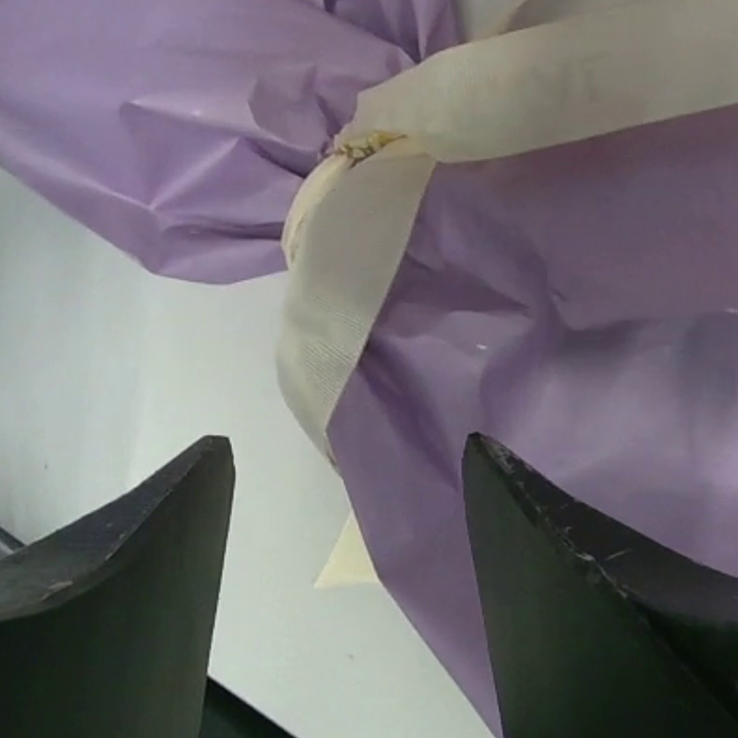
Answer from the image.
Scanning the photo from its left edge to its right, does the centre come after or before the cream ribbon at pixel (520, 114)? -> before
Which thirds line would the lilac paper at pixel (686, 311) have to cross the centre of the frame to reach: left or right? -> left
From the camera's view, which side of the cream ribbon at pixel (520, 114), right or left, is farther from the gripper? -> right
For someone facing the lens head-on, which arm, left or right, could reach the lilac paper at pixel (686, 311) without crossing their body? -> left
